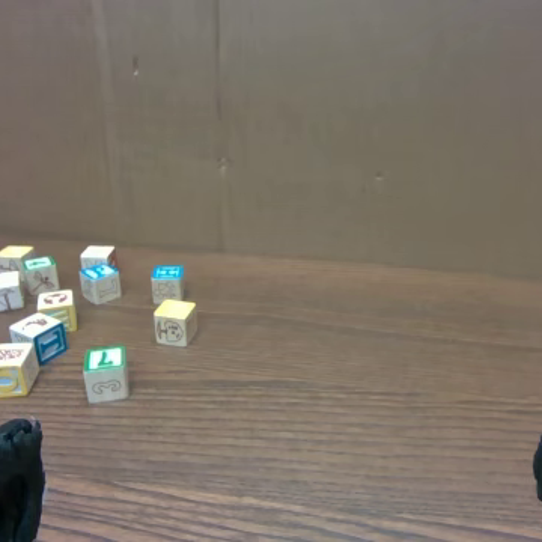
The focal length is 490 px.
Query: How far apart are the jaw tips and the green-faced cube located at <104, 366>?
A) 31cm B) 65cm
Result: A
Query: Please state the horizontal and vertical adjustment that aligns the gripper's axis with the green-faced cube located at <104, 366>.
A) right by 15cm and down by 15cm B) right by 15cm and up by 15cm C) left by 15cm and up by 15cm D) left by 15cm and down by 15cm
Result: D
